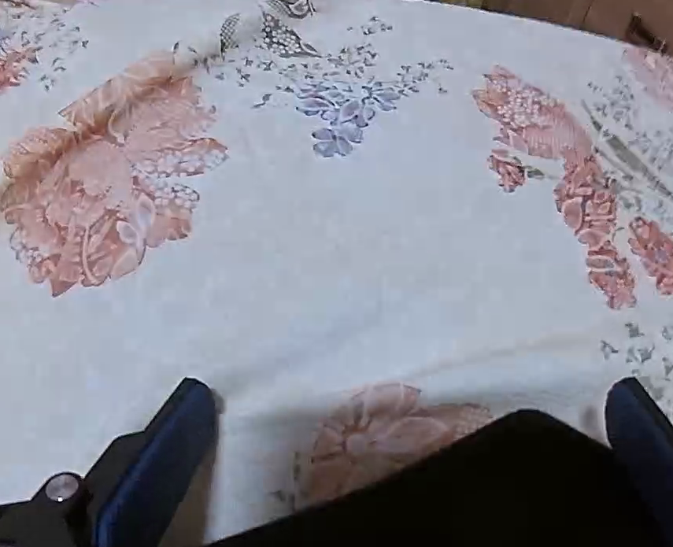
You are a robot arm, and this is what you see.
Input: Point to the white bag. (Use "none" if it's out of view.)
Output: none
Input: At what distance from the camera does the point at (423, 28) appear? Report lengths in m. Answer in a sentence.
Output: I'd estimate 0.231 m.
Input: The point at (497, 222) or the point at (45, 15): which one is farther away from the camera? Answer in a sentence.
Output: My answer is the point at (45, 15).
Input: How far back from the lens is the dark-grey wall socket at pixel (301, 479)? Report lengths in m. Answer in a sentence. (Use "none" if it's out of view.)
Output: none
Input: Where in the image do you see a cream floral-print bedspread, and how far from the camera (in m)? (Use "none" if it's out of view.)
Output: (336, 245), 0.148 m
